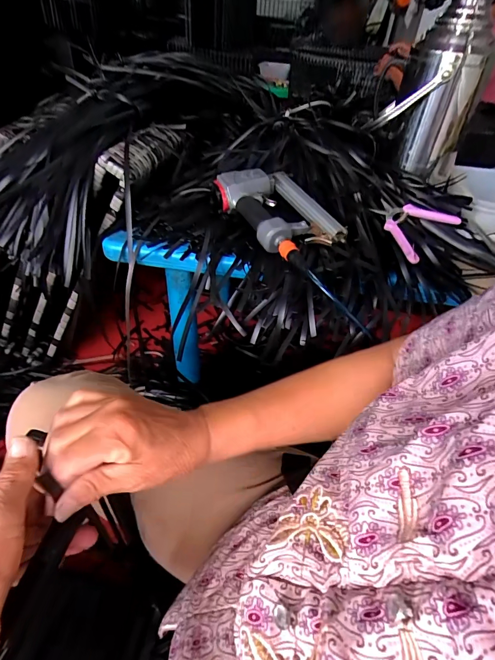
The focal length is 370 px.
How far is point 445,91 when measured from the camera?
0.666 m

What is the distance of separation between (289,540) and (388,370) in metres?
0.193

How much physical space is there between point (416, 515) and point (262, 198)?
62.2 cm

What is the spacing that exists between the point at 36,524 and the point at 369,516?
0.833 feet

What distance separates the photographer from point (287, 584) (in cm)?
20.7

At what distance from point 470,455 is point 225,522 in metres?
0.277

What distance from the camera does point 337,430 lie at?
0.342 metres

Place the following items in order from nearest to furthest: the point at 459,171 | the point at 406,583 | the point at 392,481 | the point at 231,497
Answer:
the point at 406,583 → the point at 392,481 → the point at 231,497 → the point at 459,171

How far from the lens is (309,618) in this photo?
0.189m

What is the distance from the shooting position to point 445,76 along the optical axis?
64.8 cm

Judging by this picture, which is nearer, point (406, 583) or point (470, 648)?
point (470, 648)

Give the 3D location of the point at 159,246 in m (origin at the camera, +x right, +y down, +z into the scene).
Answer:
(-0.157, -0.147, 0.653)

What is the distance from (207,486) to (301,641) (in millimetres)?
204

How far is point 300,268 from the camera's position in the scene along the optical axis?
0.570 metres

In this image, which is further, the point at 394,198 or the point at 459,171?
the point at 459,171

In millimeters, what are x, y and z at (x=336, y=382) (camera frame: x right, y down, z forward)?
(84, 50, 350)

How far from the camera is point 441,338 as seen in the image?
297mm

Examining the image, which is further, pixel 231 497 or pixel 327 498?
pixel 231 497

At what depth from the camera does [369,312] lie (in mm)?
633

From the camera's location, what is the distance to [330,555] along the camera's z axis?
0.689 feet

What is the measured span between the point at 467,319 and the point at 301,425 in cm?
16.1

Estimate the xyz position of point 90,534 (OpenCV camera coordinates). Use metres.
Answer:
(-0.129, 0.168, 0.303)

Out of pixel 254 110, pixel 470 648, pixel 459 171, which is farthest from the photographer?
pixel 254 110
